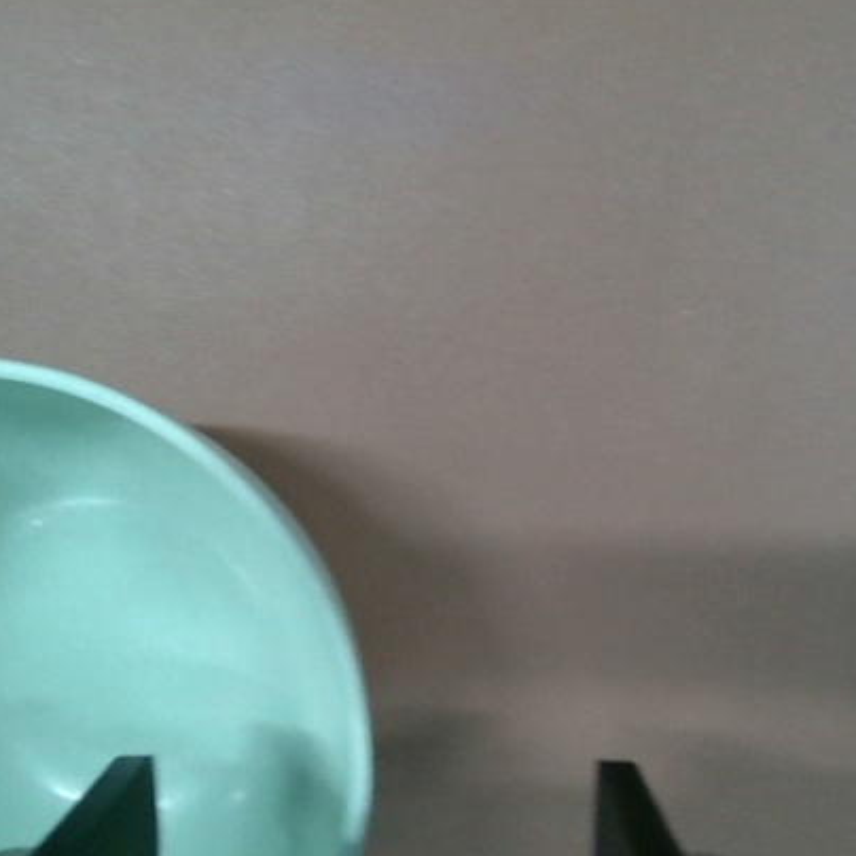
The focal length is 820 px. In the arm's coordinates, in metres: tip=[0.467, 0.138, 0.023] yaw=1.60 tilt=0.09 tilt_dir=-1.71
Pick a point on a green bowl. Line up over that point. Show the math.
Green bowl: pixel (9, 611)
Spot straight below the gripper: (383, 784)
Error right in the picture ~ -0.093 m
Error up in the picture ~ 0.028 m
Picture right, in the arm's axes = (cos(yaw), sin(yaw)) = (cos(1.60), sin(1.60)) = (-0.029, 1.000)
Picture up, in the arm's axes = (-sin(yaw), cos(yaw)) = (-1.000, -0.029)
Move = error right * picture right + error up * picture up = -0.093 * (-0.029, 1.000) + 0.028 * (-1.000, -0.029) = (-0.025, -0.094) m
New position = tip + move = (0.467, 0.138) + (-0.025, -0.094) = (0.442, 0.044) m
Length of the move = sqrt((-0.025)**2 + (-0.094)**2) = 0.097 m
Lined up before moving (within 0.02 m)? 0.097 >= 0.02, so no
